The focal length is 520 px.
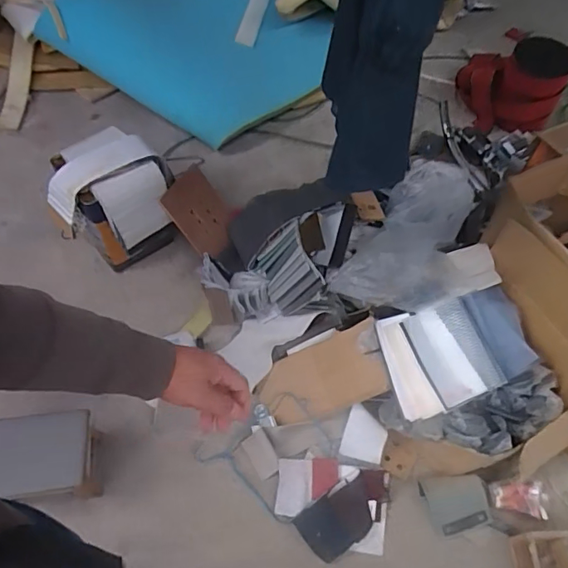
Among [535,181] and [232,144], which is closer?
[535,181]

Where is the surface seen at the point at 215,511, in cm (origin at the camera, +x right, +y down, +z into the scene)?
(-17.9, 59.4, 135.2)

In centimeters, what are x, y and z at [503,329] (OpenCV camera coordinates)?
(58.7, 12.1, 138.3)

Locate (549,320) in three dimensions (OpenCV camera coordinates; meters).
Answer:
(0.713, 0.099, 1.390)

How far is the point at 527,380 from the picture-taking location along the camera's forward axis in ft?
4.352

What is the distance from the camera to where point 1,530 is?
427 millimetres

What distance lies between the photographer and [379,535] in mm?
1319

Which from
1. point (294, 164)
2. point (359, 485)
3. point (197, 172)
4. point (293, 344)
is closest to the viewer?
point (359, 485)

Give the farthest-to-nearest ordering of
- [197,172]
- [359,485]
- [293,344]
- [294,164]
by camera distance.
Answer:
[294,164] → [197,172] → [293,344] → [359,485]

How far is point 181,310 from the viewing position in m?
1.785

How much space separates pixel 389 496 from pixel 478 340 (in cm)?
47.9

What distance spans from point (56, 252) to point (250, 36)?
117.2cm

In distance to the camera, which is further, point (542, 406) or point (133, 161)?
point (133, 161)

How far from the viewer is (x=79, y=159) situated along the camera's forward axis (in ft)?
5.029

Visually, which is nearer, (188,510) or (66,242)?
(188,510)

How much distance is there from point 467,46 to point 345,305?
4.727ft

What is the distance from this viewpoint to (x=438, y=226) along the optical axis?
153.7 centimetres

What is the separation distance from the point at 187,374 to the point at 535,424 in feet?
3.570

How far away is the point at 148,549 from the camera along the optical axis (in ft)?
4.171

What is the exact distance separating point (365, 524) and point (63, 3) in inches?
89.16

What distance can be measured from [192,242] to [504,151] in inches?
49.28

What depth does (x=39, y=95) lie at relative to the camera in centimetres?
221.6

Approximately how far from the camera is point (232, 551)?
129.1cm
